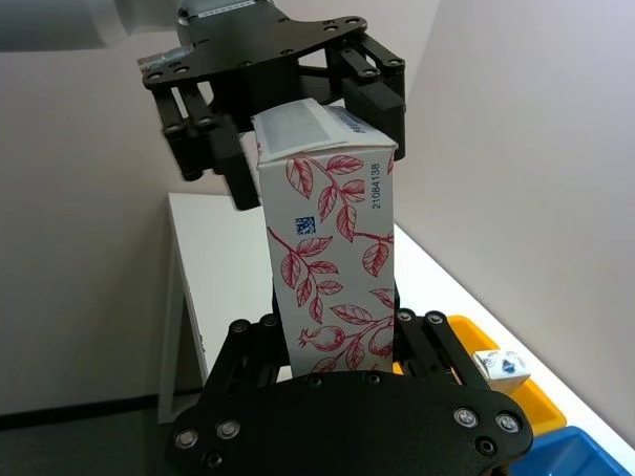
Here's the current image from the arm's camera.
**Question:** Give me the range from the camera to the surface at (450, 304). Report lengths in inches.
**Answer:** 28.4 inches.

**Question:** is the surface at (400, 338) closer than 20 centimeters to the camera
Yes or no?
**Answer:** Yes.

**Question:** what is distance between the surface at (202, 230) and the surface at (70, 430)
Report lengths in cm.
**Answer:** 70.5 centimeters.

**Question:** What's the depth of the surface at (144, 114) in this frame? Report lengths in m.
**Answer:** 0.744 meters.

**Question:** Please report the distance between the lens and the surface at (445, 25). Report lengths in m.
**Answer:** 0.804 meters.

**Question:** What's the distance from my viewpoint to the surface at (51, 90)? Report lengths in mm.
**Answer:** 680 millimeters.

